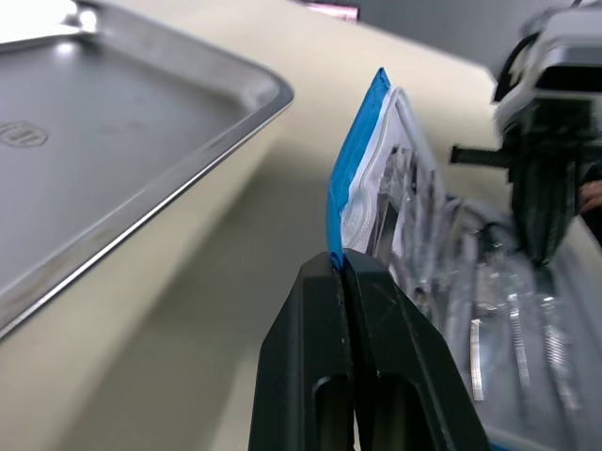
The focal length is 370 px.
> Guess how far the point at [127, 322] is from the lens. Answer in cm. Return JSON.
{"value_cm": 12.8}
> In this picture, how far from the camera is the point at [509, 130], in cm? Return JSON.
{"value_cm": 24.2}
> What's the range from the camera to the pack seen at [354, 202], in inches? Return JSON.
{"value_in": 4.5}
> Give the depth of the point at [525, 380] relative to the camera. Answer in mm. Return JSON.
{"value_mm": 147}
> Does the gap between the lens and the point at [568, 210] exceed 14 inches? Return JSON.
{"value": false}
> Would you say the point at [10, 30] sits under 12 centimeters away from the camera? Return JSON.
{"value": false}
